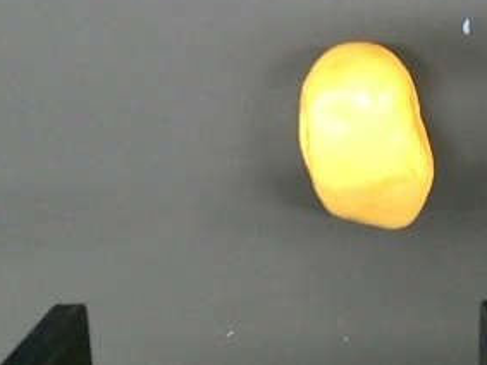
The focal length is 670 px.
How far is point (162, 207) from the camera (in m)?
0.358
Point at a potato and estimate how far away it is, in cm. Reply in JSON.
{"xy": [365, 135], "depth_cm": 29.4}
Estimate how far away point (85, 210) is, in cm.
35.8
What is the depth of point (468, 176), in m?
0.352
